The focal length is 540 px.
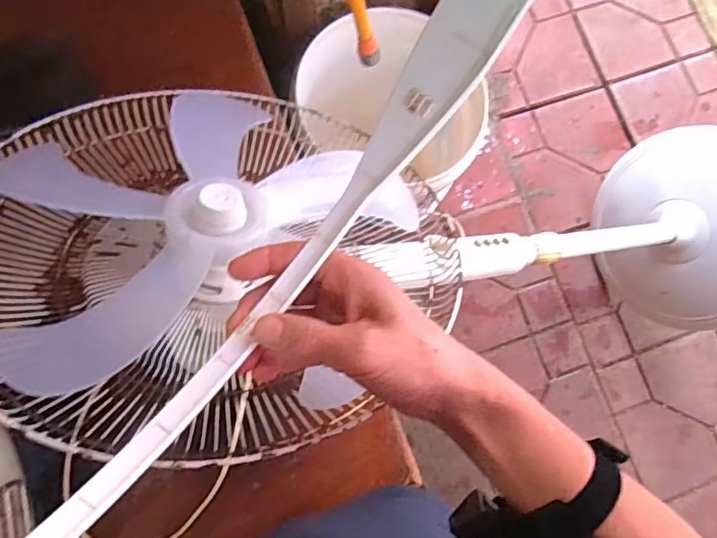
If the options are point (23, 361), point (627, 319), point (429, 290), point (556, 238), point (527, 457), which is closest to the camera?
point (527, 457)

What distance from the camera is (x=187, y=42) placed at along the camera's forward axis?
0.673 m

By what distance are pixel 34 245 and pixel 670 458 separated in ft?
3.802

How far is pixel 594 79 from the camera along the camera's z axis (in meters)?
1.224

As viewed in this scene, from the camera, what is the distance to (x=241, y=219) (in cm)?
46.3

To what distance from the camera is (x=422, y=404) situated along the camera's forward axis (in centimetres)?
31.7

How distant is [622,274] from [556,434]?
35.53 inches

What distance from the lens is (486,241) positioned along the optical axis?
2.331 ft

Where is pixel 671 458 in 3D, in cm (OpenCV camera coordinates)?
(62.7, 37.8, 107.8)

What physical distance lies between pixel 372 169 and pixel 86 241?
0.314 meters

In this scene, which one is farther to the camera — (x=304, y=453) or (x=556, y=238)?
(x=556, y=238)

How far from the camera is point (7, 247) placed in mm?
478

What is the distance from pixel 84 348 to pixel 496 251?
50.4cm

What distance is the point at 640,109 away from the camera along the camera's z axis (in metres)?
1.208

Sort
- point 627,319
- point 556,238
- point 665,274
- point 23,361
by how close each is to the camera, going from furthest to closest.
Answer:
point 627,319
point 665,274
point 556,238
point 23,361

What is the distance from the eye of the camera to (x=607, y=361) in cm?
113.2

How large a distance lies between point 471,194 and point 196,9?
697 millimetres

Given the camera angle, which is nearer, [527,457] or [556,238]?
[527,457]

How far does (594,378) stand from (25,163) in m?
1.065

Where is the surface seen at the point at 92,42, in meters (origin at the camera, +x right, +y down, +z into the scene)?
(-0.332, -0.283, 0.673)

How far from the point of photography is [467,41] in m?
0.302

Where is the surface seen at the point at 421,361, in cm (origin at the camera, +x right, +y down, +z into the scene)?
(3.6, 5.2, 30.3)

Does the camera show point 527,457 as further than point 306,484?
No
